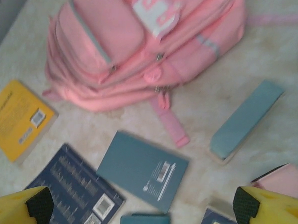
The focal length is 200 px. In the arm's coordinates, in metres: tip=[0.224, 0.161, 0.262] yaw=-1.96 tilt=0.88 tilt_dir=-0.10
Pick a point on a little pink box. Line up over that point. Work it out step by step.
Little pink box: pixel (282, 181)
Where the gripper would land: (192, 199)
Error right in the picture: about 0.118 m
Error up in the picture: about 0.019 m
Picture right, in the arm's axes = (cos(yaw), sin(yaw)) = (cos(-1.96), sin(-1.96)) = (-0.379, -0.925)
Picture up, in the arm's axes = (-sin(yaw), cos(yaw)) = (0.925, -0.379)
Move = error right * picture right + error up * picture up = 0.118 * (-0.379, -0.925) + 0.019 * (0.925, -0.379) = (-0.027, -0.116) m
New position = tip + move = (0.224, 0.161) + (-0.027, -0.116) = (0.197, 0.045) m
Distance to move = sqrt((-0.027)^2 + (-0.116)^2) = 0.119 m
Lined up before the move (within 0.02 m)? 0.119 >= 0.02, so no
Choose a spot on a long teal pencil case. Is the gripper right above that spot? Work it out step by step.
Long teal pencil case: pixel (246, 120)
Where the gripper would land: (192, 199)
Error right in the picture: about 0.091 m
Error up in the picture: about 0.103 m
Picture right, in the arm's axes = (cos(yaw), sin(yaw)) = (cos(-1.96), sin(-1.96)) = (-0.379, -0.925)
Picture up, in the arm's axes = (-sin(yaw), cos(yaw)) = (0.925, -0.379)
Move = error right * picture right + error up * picture up = 0.091 * (-0.379, -0.925) + 0.103 * (0.925, -0.379) = (0.061, -0.123) m
New position = tip + move = (0.224, 0.161) + (0.061, -0.123) = (0.285, 0.038) m
Distance to move = sqrt(0.061^2 + (-0.123)^2) = 0.137 m
Lined up (within 0.02 m)? 0.137 >= 0.02, so no
